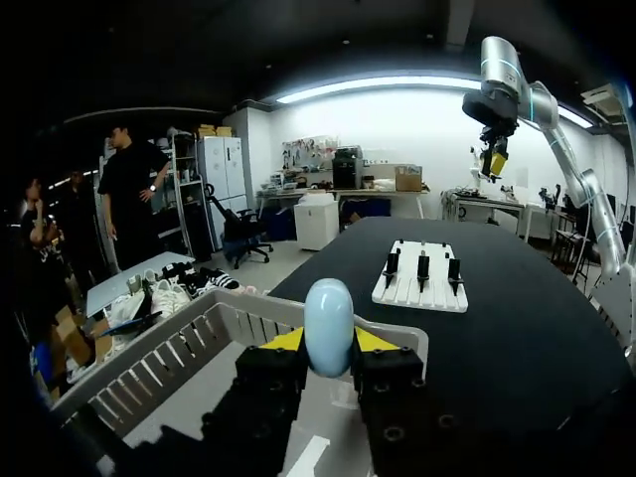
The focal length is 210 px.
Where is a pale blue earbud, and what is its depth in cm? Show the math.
Location: (339, 323)
Edge pixels: (304, 327), (353, 327)
Apparent size = 353 - 304 = 49 px
Real size ≈ 2.2 cm
Depth = focal length × real size / apparent size = 210 × 2.2 / 49 = 9.4 cm
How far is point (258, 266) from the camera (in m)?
2.388
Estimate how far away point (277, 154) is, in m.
3.764
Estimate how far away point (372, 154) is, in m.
3.093
